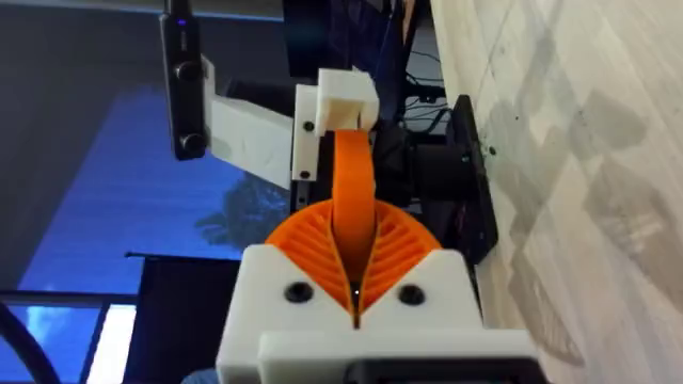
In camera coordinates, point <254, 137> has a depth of 32.5 centimetres.
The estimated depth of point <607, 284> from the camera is 22.9 centimetres.
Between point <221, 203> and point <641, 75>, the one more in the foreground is point <641, 75>.
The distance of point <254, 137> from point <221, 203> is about 253.7 centimetres.
